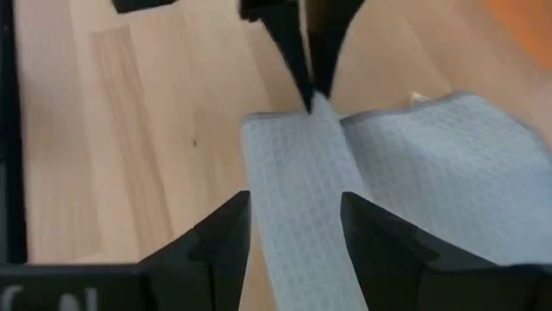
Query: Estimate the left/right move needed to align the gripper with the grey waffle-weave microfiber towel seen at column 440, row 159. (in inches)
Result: Approximately 4.2in to the right.
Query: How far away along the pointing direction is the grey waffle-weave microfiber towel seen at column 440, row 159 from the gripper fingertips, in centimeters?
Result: About 8.9cm along the axis.
